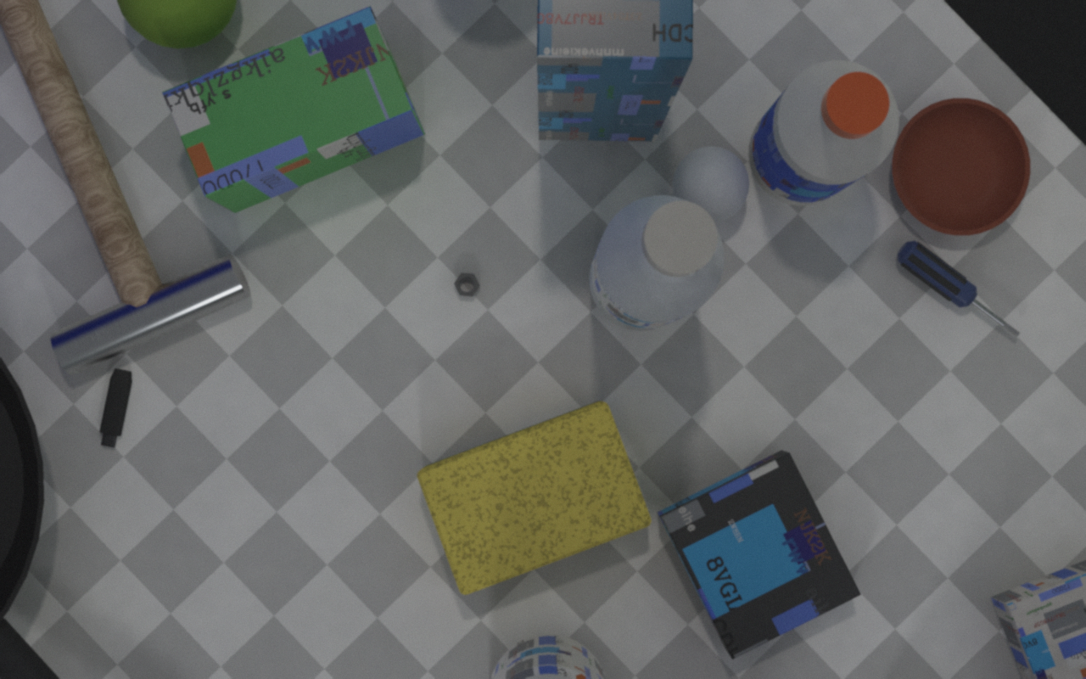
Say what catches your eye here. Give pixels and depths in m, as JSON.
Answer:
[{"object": "hammer", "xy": [107, 216], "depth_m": 0.762}]

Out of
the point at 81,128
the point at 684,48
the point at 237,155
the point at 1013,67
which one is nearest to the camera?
the point at 684,48

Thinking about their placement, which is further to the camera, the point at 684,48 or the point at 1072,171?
the point at 1072,171

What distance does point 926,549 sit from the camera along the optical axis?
78.2 centimetres

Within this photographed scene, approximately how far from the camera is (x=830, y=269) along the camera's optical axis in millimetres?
786

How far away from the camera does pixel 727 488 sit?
0.754 meters

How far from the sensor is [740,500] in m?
0.754

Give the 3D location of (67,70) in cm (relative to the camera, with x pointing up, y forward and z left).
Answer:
(15.4, 77.6, 27.2)

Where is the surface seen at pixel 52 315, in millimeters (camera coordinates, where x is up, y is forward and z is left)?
(14, 786, 284)

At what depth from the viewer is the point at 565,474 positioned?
745mm

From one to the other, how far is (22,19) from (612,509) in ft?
1.411

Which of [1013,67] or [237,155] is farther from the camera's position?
[1013,67]

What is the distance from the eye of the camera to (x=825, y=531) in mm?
753

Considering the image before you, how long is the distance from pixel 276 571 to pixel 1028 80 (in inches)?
50.27

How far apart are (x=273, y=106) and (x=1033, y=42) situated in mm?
1265

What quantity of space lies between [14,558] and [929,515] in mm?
520

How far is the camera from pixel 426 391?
2.574ft

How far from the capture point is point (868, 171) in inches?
27.08
